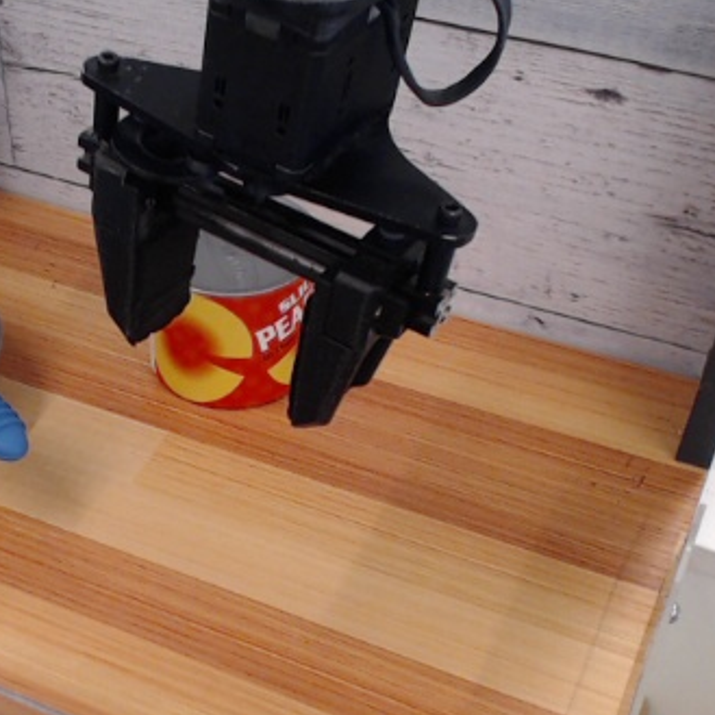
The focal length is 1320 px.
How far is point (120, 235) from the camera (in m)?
0.324
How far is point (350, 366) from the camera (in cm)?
30.5
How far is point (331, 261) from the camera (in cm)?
30.2
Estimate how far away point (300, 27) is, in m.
0.264
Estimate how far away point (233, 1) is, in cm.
27.0
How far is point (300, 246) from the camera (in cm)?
30.5
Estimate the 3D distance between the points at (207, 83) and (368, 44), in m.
0.035
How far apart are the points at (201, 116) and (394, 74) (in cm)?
4.8
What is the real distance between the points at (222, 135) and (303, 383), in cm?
6.2
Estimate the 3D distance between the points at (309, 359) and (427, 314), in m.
0.031
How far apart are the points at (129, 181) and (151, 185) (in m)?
0.005
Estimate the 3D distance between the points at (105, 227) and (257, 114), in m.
0.058
